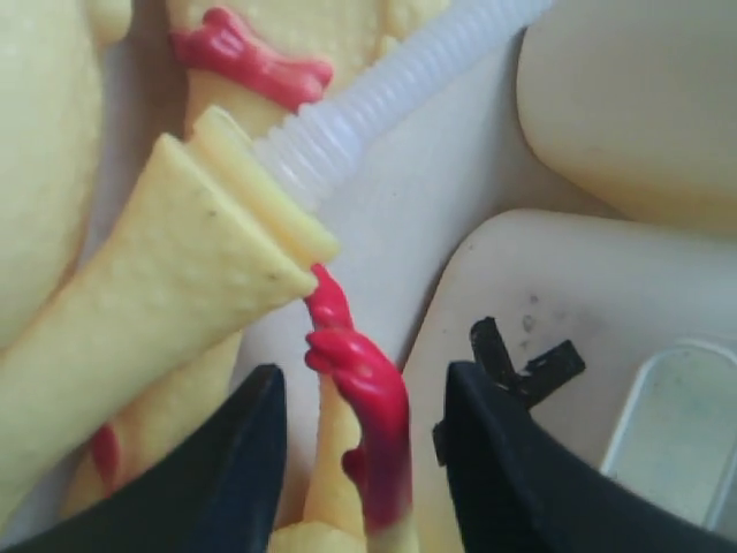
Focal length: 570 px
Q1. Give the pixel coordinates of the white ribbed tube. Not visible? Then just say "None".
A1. column 380, row 99

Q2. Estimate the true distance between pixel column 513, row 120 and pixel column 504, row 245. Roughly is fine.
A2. 6 cm

